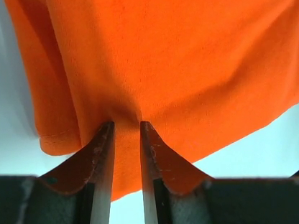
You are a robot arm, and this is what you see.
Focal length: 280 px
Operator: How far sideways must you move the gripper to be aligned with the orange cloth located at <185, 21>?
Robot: right 3.2cm
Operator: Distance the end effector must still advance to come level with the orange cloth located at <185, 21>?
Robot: 4.7cm
